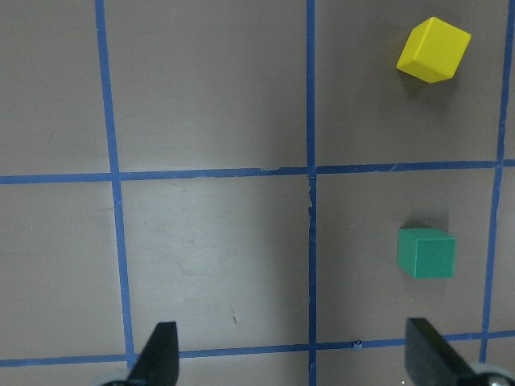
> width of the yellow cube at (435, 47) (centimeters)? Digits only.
6.2
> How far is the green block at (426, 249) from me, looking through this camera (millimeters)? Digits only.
438
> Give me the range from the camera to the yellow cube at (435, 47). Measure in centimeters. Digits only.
40.1
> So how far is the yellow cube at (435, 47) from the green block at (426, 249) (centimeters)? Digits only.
22.7
